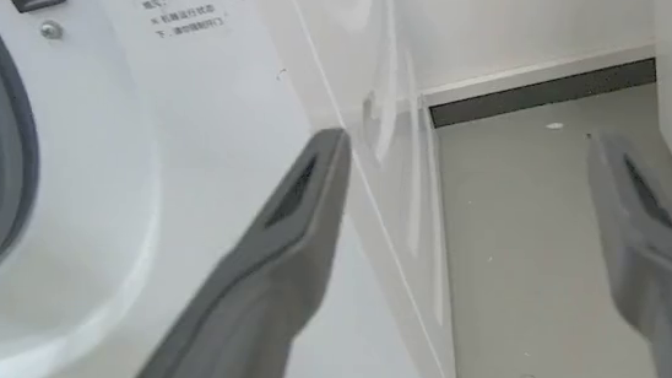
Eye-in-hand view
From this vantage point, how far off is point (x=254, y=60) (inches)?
10.9 in
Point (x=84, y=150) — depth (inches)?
13.7 in
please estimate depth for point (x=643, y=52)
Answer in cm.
77.7 cm
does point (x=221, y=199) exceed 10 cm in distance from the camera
yep
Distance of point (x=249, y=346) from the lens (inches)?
3.0 in
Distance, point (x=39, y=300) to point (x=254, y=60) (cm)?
25.0 cm
